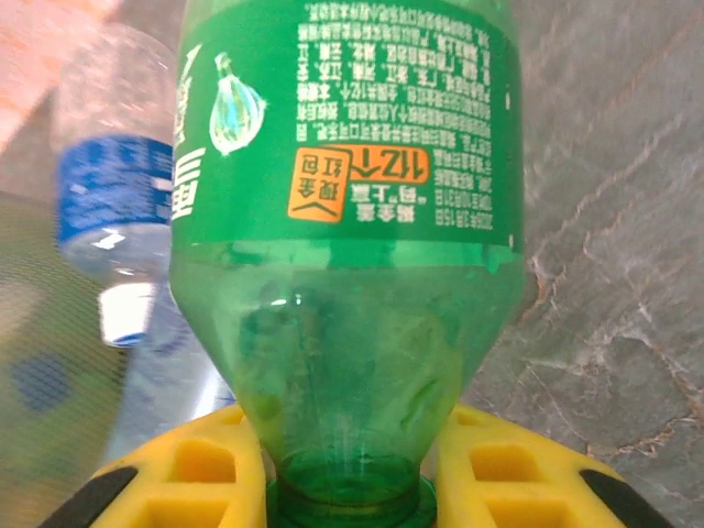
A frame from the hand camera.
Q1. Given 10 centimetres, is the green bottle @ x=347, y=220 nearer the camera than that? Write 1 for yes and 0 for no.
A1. 1

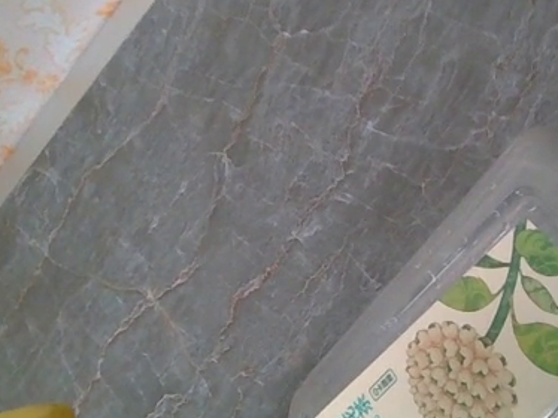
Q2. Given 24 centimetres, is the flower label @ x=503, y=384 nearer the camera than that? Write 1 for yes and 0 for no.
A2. 1

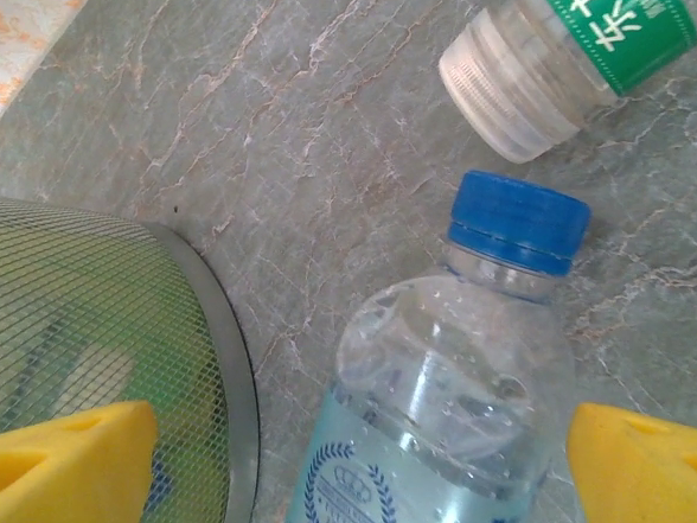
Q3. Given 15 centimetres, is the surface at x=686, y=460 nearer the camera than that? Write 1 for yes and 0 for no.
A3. 1

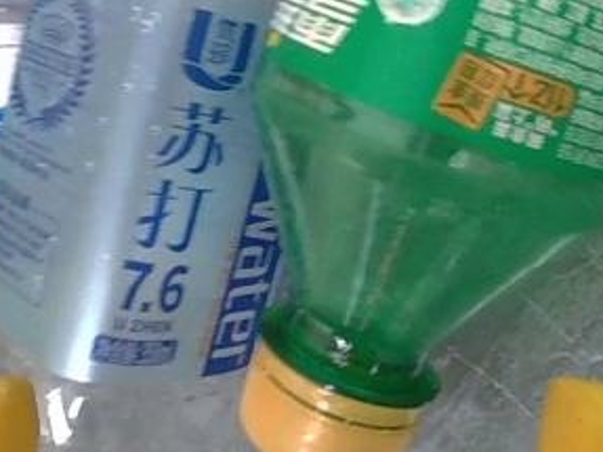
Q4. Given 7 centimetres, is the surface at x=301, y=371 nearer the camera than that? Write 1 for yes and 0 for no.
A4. 0

